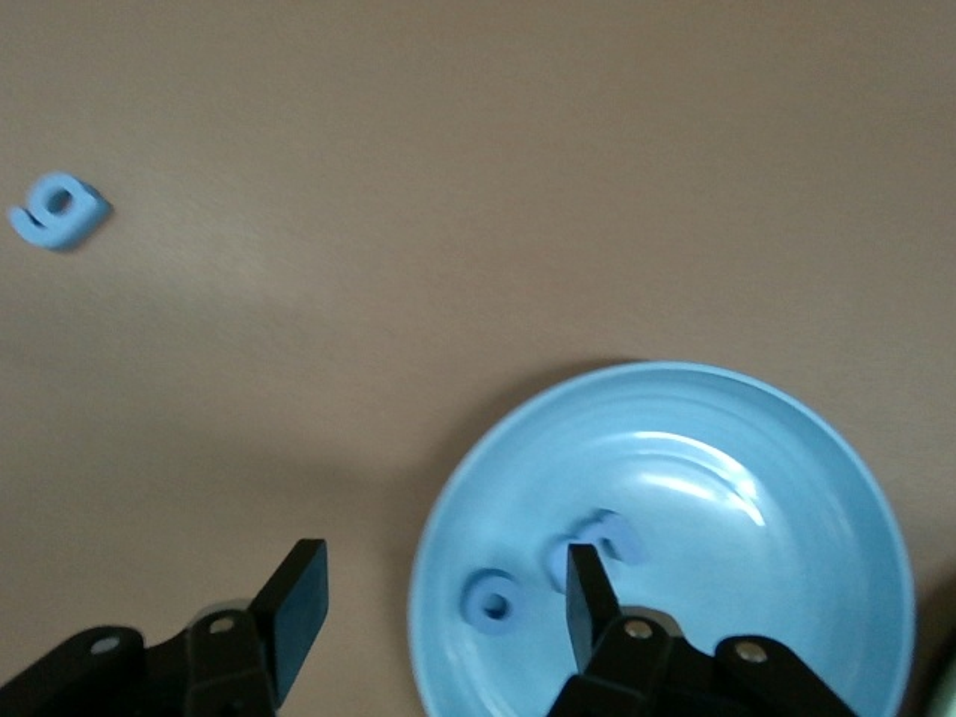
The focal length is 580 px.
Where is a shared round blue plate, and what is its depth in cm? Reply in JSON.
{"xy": [735, 519], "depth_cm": 24.4}
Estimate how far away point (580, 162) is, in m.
0.252
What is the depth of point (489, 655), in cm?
23.6
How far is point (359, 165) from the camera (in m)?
0.249
